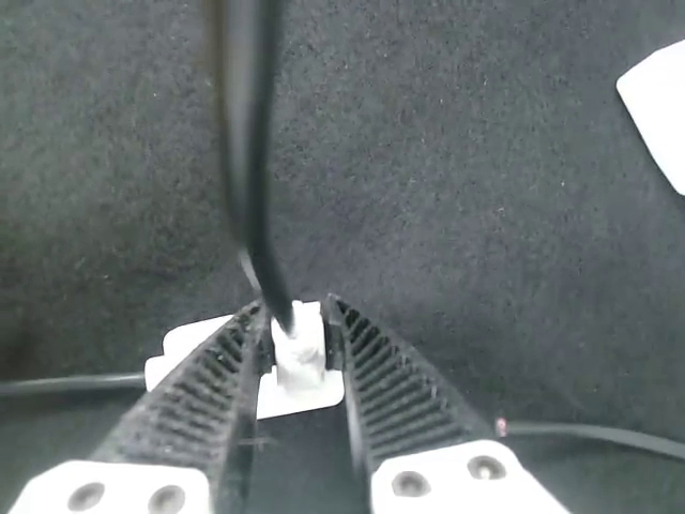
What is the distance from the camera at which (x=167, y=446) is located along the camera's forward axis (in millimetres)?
83

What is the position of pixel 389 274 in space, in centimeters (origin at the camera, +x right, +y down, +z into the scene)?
(1.0, 0.5, 15.0)

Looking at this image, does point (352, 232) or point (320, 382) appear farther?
point (352, 232)

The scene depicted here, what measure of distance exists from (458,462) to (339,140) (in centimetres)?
10.3

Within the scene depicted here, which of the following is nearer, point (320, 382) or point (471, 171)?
point (320, 382)

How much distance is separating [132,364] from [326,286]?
0.061 m

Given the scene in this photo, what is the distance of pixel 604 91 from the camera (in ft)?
0.528

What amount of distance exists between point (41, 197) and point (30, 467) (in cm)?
7.8

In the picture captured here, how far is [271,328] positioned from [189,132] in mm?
68

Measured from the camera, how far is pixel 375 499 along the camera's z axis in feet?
0.246

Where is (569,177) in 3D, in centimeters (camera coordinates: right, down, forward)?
(7.0, -2.6, 15.7)

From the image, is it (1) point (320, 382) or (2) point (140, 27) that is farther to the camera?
(2) point (140, 27)

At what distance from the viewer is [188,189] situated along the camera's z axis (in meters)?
0.147

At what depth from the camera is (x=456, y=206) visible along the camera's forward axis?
0.153 metres

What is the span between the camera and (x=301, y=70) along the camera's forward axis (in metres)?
0.152

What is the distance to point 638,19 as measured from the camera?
16.4 cm

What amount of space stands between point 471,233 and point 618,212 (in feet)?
0.161

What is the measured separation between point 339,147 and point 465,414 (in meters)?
0.092

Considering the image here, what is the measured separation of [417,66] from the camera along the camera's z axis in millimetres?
156

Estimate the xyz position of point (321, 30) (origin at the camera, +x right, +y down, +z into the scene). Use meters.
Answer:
(-0.011, -0.072, 0.154)

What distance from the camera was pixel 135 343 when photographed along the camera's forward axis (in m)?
0.142
